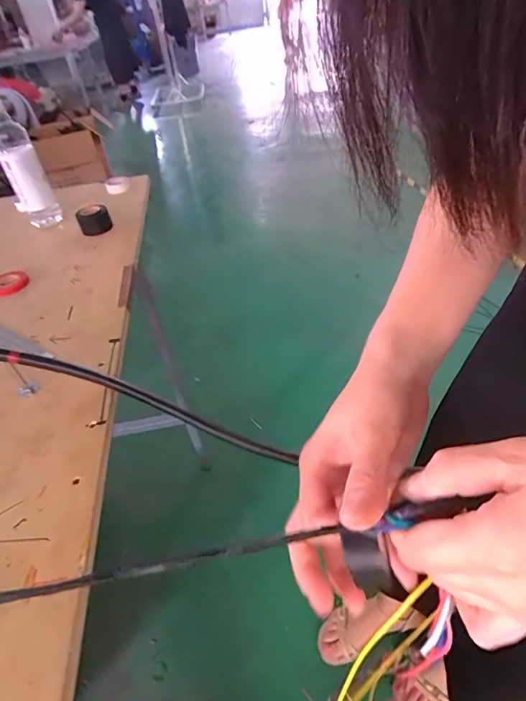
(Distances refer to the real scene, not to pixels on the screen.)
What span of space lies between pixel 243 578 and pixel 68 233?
3.117ft

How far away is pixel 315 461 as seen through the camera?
262 mm

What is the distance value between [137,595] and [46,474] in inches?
31.75

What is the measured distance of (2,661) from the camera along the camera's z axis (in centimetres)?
29.9

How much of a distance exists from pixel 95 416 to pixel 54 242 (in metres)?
0.558

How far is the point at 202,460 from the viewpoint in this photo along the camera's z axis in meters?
1.347

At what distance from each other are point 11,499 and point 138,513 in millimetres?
881

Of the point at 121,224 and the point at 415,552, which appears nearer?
the point at 415,552

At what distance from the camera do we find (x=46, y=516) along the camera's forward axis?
1.253 feet

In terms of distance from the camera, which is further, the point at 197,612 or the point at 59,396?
the point at 197,612

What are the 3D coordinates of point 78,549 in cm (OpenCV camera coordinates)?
(-15.8, 17.0, 35.7)

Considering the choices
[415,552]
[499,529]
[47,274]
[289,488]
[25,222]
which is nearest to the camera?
[499,529]

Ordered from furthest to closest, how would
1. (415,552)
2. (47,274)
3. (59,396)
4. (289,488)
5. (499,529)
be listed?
1. (289,488)
2. (47,274)
3. (59,396)
4. (415,552)
5. (499,529)

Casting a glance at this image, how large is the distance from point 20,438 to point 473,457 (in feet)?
1.474

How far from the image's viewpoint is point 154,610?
1032 millimetres

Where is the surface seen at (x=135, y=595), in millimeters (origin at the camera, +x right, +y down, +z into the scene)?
(-320, 613, 1045)

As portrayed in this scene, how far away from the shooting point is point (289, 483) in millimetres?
1238

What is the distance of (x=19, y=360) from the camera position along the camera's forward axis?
45.5cm

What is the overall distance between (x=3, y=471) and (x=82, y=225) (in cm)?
51.5

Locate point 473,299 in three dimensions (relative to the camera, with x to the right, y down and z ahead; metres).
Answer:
(0.165, -0.040, 0.325)

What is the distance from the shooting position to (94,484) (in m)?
0.401

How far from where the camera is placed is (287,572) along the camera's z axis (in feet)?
3.631

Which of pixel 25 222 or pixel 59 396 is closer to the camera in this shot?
pixel 59 396
